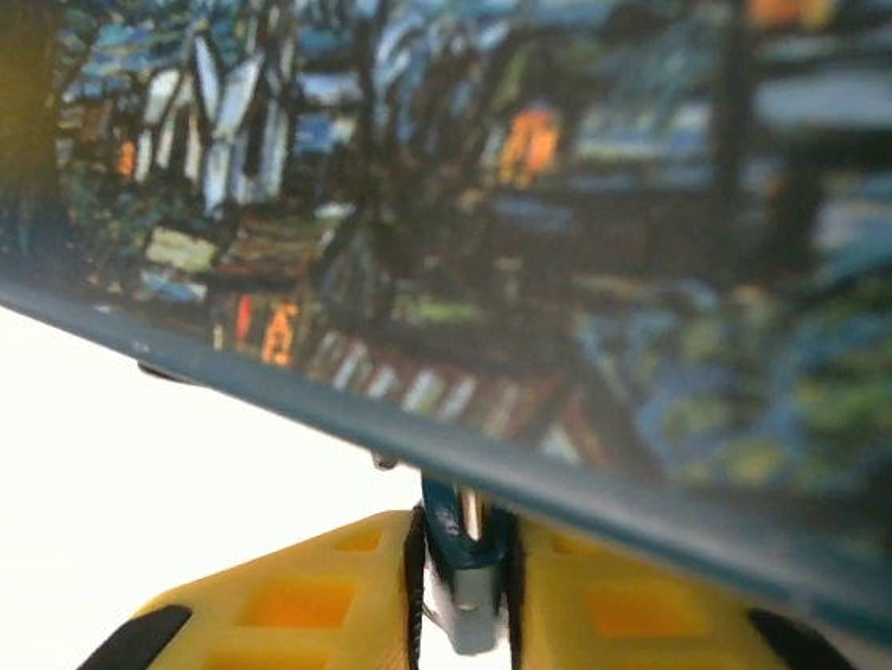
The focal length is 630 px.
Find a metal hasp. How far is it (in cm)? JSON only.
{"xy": [472, 542], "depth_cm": 7.7}
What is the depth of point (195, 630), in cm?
6.0
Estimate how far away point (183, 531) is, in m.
0.167
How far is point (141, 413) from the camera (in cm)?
18.8
